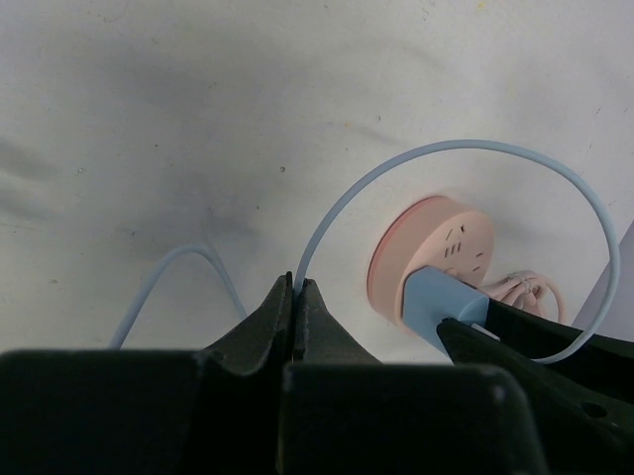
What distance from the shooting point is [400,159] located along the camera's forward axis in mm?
240

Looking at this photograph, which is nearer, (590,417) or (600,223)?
(590,417)

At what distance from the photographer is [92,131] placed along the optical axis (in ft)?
0.470

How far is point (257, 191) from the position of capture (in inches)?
7.61

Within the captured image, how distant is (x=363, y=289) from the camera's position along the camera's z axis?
0.274m

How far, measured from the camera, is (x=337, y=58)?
187mm

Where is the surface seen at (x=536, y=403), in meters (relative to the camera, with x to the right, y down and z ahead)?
(0.102, 0.076, 0.178)

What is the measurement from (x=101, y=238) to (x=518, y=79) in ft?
0.925

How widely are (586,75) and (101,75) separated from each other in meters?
0.364

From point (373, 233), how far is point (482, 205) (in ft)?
0.387

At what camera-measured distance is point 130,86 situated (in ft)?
0.473

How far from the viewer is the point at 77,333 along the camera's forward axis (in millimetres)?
173

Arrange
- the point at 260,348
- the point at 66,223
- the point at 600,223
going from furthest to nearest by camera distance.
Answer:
the point at 600,223
the point at 66,223
the point at 260,348

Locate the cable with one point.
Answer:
[475, 145]

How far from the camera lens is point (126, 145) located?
152mm

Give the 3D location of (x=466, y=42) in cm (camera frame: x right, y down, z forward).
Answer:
(9.0, -11.8, 22.9)

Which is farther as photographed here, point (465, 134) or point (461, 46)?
point (465, 134)

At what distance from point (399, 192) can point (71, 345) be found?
0.653 feet
